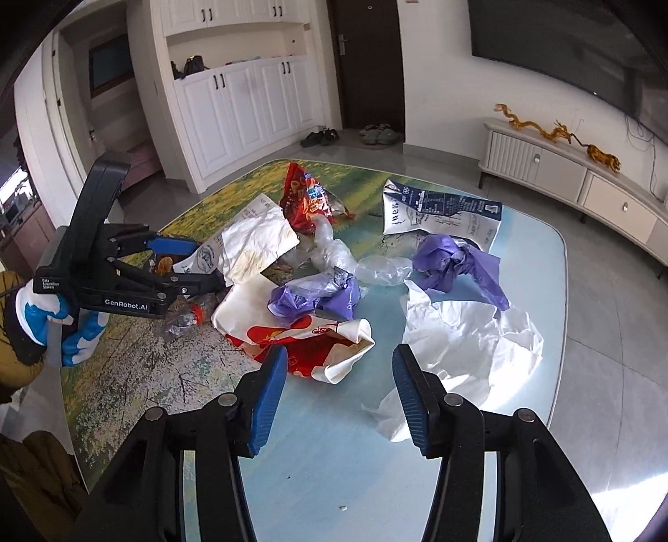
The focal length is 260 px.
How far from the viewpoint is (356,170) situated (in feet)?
1.365

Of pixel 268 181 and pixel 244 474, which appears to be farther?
pixel 268 181

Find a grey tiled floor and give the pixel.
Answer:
(606, 355)

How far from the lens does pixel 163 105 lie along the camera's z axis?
1160mm

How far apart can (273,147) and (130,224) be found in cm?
224.2

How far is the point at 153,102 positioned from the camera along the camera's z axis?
1222 millimetres

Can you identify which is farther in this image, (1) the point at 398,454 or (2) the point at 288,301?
(2) the point at 288,301

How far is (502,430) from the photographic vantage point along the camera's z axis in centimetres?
6.2

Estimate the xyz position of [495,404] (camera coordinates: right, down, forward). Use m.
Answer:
(0.105, 0.081, 0.136)

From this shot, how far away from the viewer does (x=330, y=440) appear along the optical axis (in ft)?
0.472

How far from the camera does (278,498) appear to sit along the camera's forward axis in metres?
0.116

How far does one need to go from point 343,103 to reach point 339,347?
9.421 ft

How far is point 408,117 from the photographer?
59.26 inches

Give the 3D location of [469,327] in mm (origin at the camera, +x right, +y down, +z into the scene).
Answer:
(101, 34, 182)

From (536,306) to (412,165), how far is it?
159.5cm

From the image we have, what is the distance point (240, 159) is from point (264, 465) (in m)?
2.208

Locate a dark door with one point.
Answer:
(368, 63)

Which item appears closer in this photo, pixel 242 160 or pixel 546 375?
pixel 546 375

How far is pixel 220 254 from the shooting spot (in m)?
0.226
